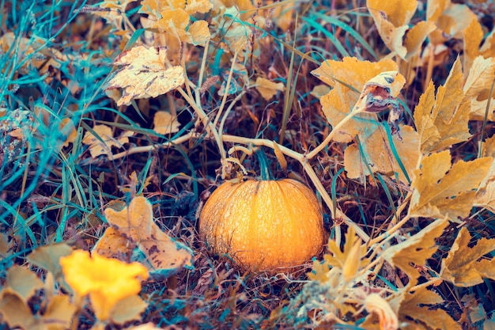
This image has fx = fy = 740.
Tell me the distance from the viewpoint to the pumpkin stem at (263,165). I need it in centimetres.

141.2 centimetres or so.

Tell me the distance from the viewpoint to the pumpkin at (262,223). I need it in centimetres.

132.4 centimetres or so.

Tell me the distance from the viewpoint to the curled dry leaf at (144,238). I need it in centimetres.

121.2 centimetres or so.

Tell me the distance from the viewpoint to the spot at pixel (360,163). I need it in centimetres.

134.1 centimetres or so.

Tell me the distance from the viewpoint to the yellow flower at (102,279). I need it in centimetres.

93.5 centimetres or so.

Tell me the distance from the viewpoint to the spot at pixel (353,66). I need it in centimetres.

134.3 centimetres or so.

